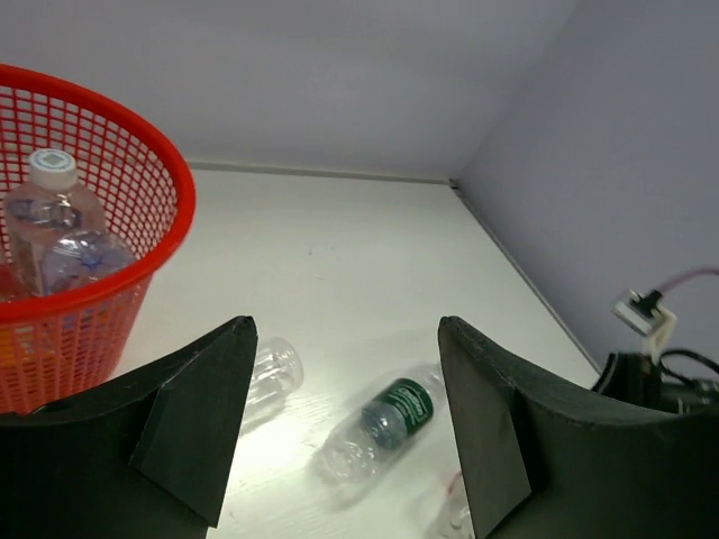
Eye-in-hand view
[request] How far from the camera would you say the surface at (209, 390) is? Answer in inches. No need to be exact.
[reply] 4 in
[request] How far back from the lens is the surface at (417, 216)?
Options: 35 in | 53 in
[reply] 35 in
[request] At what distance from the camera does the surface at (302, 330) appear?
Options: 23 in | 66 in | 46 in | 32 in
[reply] 23 in
